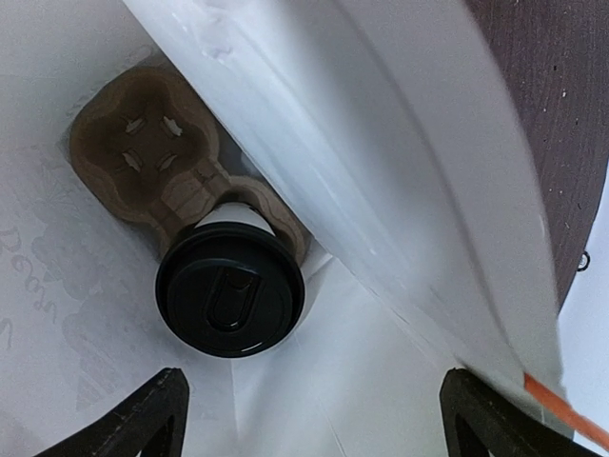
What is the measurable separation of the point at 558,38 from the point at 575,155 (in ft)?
0.559

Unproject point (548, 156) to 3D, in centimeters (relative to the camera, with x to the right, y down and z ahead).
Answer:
(31.8, -9.2, 34.1)

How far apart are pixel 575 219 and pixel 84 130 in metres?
0.614

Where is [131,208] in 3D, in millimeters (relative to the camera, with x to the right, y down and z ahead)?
(-131, -13, 213)

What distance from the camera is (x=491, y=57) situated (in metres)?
0.290

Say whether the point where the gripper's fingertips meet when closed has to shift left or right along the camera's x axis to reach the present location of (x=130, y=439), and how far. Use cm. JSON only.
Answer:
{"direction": "left", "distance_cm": 4.9}

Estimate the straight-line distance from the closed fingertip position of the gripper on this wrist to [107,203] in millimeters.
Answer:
200

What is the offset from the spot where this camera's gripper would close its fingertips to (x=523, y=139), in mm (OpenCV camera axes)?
(261, -161, 234)

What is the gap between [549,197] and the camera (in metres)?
0.360

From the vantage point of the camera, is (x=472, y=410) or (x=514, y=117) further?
(x=514, y=117)

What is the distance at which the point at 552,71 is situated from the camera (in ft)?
1.014

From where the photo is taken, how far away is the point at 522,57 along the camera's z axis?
0.296m

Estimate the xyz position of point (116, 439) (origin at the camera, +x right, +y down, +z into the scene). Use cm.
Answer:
(-4.7, 5.2, 5.7)

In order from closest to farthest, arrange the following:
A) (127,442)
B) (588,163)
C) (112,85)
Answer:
1. (127,442)
2. (112,85)
3. (588,163)

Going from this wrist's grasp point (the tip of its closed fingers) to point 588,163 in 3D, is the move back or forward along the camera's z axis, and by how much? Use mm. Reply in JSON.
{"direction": "forward", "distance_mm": 272}

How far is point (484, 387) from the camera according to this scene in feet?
0.250

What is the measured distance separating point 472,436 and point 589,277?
57.4 cm

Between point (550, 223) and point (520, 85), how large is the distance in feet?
0.657

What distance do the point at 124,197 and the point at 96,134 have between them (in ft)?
0.172

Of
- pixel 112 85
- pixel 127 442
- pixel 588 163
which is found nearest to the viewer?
pixel 127 442

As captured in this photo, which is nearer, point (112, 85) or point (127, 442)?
point (127, 442)

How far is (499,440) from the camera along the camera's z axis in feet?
0.200

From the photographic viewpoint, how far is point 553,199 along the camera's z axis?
14.27 inches

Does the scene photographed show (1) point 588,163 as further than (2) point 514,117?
Yes

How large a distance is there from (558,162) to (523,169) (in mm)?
79

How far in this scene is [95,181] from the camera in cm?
19.8

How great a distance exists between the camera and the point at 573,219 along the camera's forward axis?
0.385 meters
